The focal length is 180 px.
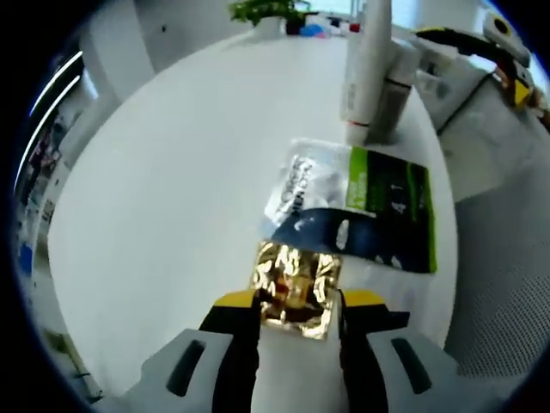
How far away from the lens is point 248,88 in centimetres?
26.7

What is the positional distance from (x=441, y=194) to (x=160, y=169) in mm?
344

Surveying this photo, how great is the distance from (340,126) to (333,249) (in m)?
0.149

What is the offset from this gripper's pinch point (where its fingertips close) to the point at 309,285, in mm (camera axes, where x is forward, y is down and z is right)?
(0, 3, 15)

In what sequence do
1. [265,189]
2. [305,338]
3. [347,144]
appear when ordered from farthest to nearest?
[347,144], [265,189], [305,338]

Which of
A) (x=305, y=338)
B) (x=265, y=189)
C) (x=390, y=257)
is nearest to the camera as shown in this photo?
(x=305, y=338)

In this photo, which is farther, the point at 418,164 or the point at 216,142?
the point at 216,142

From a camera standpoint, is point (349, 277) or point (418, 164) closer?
point (349, 277)

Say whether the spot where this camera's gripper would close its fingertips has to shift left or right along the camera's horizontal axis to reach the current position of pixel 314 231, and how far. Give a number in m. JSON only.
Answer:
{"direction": "right", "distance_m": 0.019}

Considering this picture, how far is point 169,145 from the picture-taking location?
0.211 metres

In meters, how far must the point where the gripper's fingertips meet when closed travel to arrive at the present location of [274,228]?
0.044

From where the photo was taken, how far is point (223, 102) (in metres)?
0.248

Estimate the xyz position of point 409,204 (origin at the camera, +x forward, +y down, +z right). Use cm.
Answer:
(14.6, -0.7, 11.0)

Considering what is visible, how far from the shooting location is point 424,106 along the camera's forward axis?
9.78 inches

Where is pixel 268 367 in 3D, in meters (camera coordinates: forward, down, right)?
(0.097, 0.114, -0.018)

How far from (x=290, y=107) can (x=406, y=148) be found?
163mm

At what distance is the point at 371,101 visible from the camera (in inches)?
5.07

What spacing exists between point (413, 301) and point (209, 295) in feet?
0.540

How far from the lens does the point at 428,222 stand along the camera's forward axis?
13.7 cm

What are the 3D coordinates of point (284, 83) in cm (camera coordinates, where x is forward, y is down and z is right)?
(26.7, -22.9, -1.5)

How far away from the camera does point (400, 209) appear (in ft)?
0.472

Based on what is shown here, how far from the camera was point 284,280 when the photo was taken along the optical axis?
12.7cm

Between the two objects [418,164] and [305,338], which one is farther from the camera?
[418,164]

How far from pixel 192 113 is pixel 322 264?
0.310 metres

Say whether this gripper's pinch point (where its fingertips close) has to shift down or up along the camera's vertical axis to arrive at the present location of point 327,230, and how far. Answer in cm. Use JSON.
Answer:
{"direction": "up", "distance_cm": 3.6}

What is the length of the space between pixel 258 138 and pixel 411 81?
0.175 m

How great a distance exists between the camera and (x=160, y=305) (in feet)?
0.384
